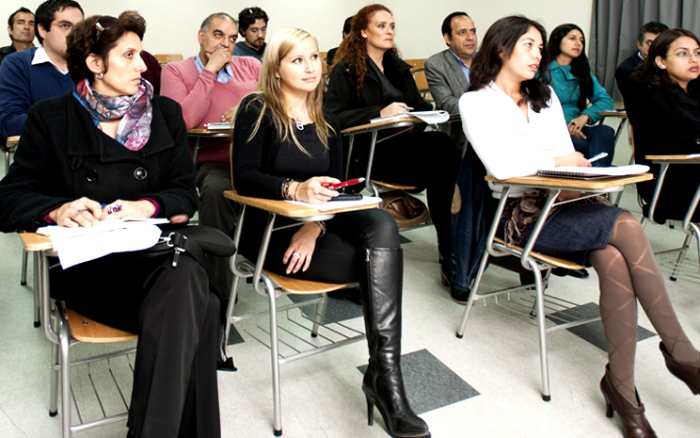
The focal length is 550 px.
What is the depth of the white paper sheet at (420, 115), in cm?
232.2
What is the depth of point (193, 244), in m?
1.280
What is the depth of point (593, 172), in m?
1.533
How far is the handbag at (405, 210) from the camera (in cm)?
272.7
